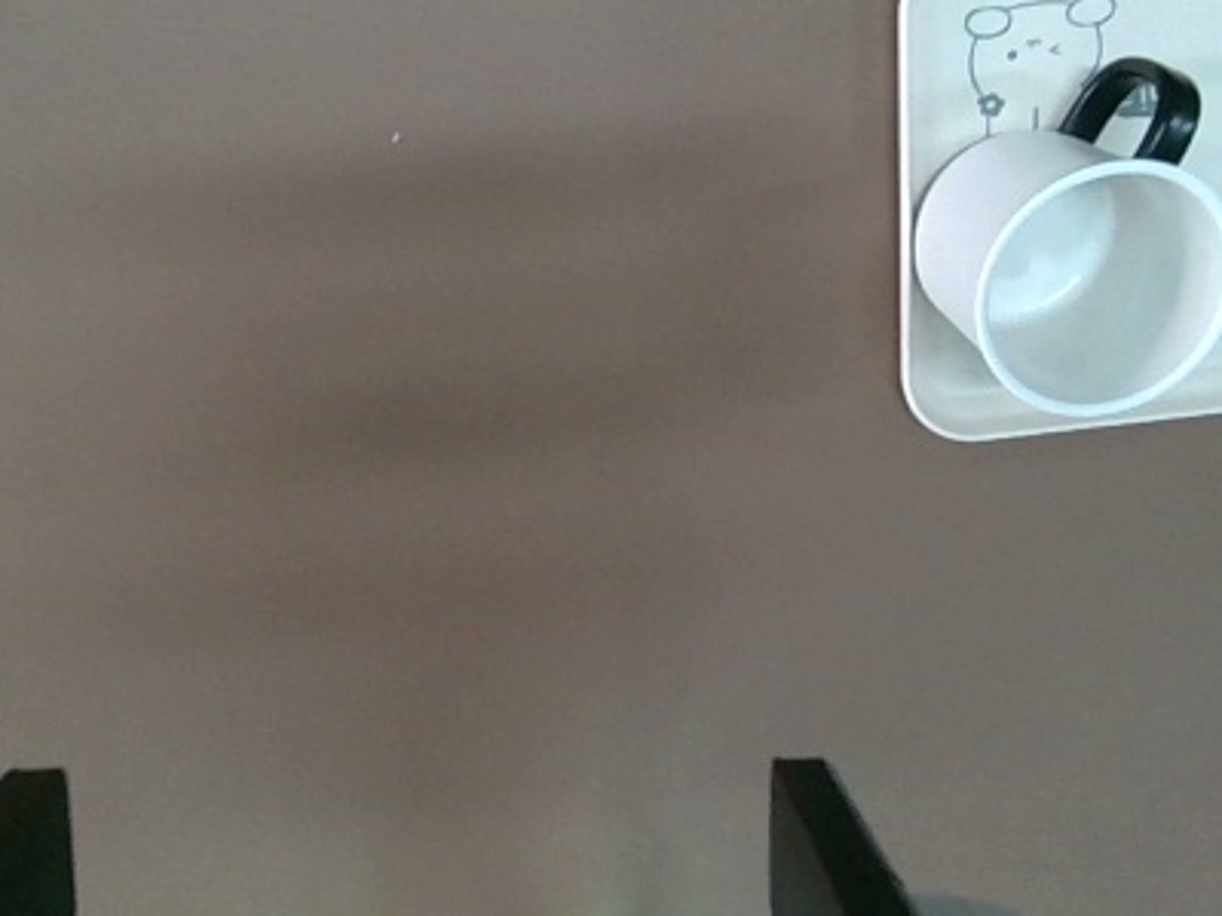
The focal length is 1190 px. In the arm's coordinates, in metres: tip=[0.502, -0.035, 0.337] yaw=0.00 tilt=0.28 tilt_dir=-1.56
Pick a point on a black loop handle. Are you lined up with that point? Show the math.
Black loop handle: pixel (1177, 99)
Spot straight below the gripper: (471, 192)
Error right in the picture ≈ 0.246 m
Error up in the picture ≈ 0.045 m
Picture right, in the arm's axes = (cos(yaw), sin(yaw)) = (cos(0.00), sin(0.00)) = (1.000, 0.000)
Picture up, in the arm's axes = (-sin(yaw), cos(yaw)) = (0.000, 1.000)
Move = error right × picture right + error up × picture up = 0.246 × (1.000, 0.000) + 0.045 × (0.000, 1.000) = (0.246, 0.045) m
New position = tip + move = (0.502, -0.035) + (0.246, 0.045) = (0.748, 0.010) m
Distance to move = √(0.246² + 0.045²) = 0.250 m
Lined up (within 0.02 m)? 0.250 ≥ 0.02, so no
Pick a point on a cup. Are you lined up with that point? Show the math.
Cup: pixel (1088, 264)
Spot straight below the gripper: (471, 192)
Error right in the picture ≈ 0.260 m
Error up in the picture ≈ -0.037 m
Picture right, in the arm's axes = (cos(yaw), sin(yaw)) = (cos(0.00), sin(0.00)) = (1.000, 0.000)
Picture up, in the arm's axes = (-sin(yaw), cos(yaw)) = (0.000, 1.000)
Move = error right × picture right + error up × picture up = 0.260 × (1.000, 0.000) + (-0.037) × (0.000, 1.000) = (0.260, -0.037) m
New position = tip + move = (0.502, -0.035) + (0.260, -0.037) = (0.762, -0.072) m
Distance to move = √(0.260² + (-0.037)²) = 0.263 m
Lined up (within 0.02 m)? 0.263 ≥ 0.02, so no
